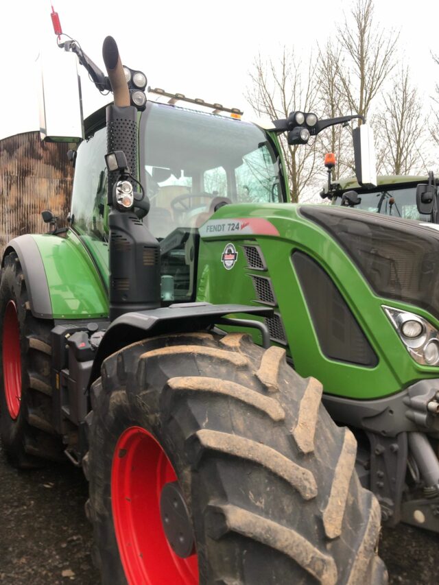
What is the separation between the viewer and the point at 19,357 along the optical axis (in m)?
3.62

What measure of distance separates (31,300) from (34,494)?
115 cm

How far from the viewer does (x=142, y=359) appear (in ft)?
5.47

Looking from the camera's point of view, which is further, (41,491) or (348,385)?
(41,491)

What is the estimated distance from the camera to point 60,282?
2928 mm

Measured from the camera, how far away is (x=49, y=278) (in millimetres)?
2920

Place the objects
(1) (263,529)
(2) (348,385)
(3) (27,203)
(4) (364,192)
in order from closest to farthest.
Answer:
(1) (263,529) → (2) (348,385) → (4) (364,192) → (3) (27,203)

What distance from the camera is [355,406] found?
1901 mm

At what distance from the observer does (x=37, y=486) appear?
3086 mm

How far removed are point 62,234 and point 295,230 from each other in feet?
7.24

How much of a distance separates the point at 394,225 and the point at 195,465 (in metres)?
1.16

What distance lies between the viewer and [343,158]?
13.2 meters

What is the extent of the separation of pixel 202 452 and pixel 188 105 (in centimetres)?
227

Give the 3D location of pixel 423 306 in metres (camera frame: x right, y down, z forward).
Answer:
(0.75, 0.05, 1.86)

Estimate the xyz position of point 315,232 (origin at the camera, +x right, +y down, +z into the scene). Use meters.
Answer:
(0.37, -0.23, 1.97)

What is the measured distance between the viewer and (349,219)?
1.94 meters

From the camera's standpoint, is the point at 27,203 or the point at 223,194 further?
the point at 27,203

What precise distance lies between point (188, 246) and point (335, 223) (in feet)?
3.03

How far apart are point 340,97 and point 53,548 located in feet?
45.3

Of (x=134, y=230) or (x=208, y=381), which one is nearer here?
(x=208, y=381)

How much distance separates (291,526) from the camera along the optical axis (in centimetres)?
128

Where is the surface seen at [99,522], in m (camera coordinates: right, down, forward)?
(-0.45, 0.86, 1.91)

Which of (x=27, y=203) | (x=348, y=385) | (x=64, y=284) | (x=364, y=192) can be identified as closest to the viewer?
(x=348, y=385)
